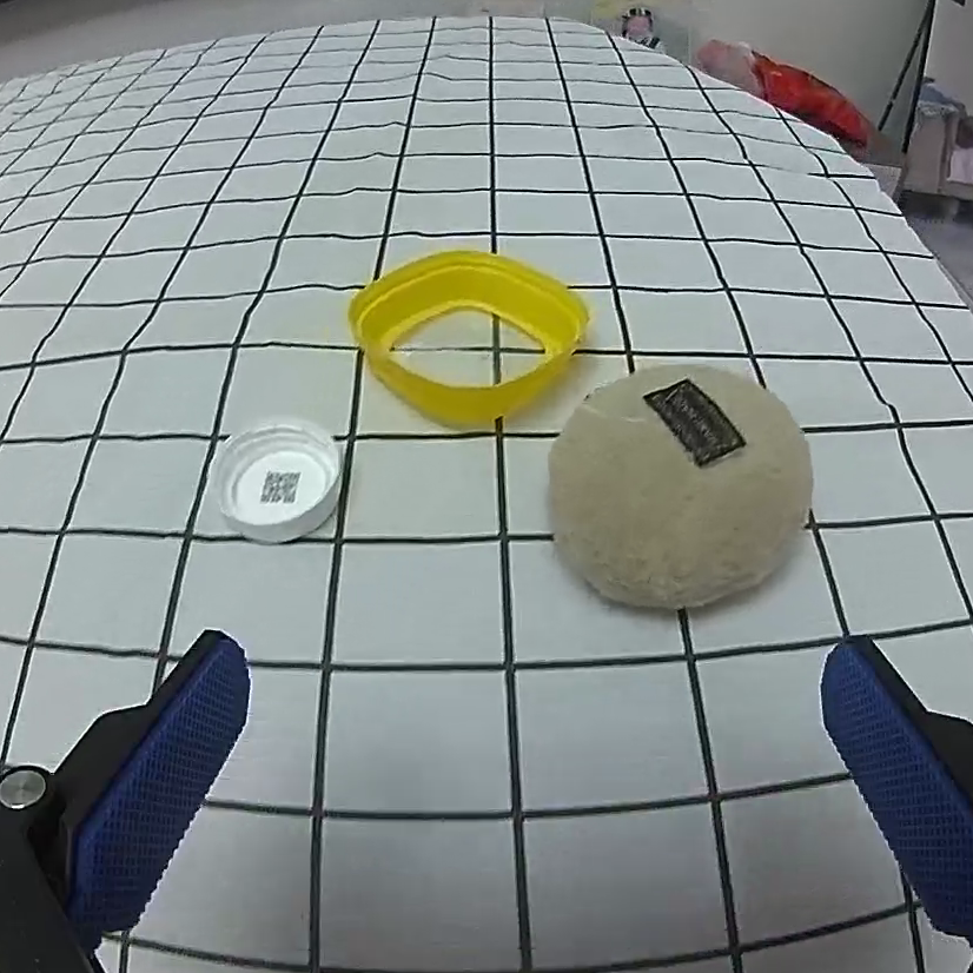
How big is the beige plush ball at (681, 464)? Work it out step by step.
Real size ≈ 6.2 cm
Edge pixels: (681, 366), (681, 608)
Size in pixels = 608 - 366 = 242 px
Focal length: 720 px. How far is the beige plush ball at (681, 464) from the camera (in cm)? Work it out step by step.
Distance = focal length × real size / size in pixels = 720 × 6.2 / 242 = 18.4 cm
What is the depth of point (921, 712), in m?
0.084
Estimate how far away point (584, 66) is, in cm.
45.2
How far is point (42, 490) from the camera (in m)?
0.200
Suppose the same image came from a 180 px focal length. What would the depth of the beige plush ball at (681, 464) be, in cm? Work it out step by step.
Distance = focal length × real size / size in pixels = 180 × 6.2 / 242 = 4.6 cm
